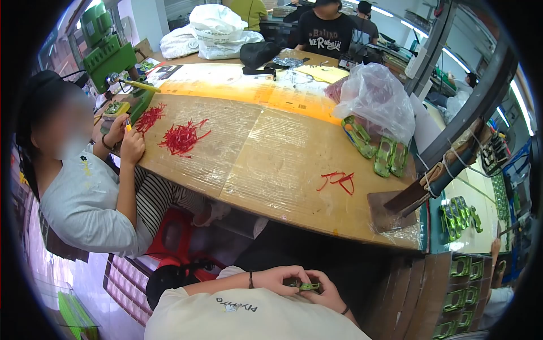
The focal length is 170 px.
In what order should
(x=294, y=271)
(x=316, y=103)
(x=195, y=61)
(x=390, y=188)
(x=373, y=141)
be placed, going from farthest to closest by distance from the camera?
(x=195, y=61), (x=316, y=103), (x=373, y=141), (x=390, y=188), (x=294, y=271)

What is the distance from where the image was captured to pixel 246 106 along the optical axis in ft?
1.663

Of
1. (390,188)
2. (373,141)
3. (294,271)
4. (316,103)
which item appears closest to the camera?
(294,271)

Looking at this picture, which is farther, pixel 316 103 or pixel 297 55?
pixel 297 55

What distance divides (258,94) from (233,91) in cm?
9.4

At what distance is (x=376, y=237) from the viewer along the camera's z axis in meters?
0.338

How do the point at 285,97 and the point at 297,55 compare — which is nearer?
the point at 285,97

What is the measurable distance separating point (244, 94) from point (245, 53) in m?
0.269

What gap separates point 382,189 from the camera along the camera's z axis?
0.396 metres

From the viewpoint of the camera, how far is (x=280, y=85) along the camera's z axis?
0.576 m

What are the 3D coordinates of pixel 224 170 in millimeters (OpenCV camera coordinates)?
(-128, -14, 404)

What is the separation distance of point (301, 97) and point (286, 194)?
355 millimetres

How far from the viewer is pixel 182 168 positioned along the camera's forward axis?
39.8 centimetres

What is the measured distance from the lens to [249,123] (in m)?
0.475

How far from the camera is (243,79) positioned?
0.589 metres

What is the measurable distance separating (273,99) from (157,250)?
0.802 meters

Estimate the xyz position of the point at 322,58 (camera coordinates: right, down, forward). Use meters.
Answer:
(0.230, -0.612, 0.736)

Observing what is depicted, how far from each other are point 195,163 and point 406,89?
0.838 m

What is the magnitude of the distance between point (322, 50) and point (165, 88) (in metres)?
0.970

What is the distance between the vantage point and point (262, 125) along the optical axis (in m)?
0.470

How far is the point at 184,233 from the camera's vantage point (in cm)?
94.5

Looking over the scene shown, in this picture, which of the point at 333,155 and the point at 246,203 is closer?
the point at 246,203

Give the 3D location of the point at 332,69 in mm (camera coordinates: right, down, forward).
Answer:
(252, -498, 679)
